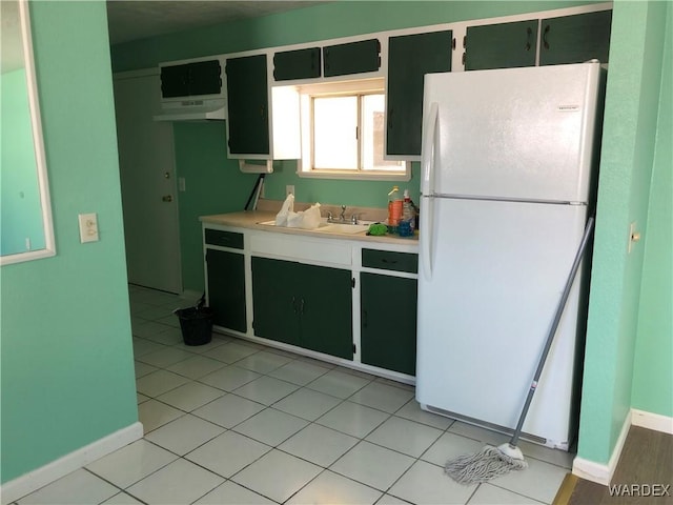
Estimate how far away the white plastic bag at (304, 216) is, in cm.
347.5
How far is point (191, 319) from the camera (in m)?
3.828
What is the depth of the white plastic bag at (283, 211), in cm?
356.1
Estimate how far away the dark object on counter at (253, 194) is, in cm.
425.0
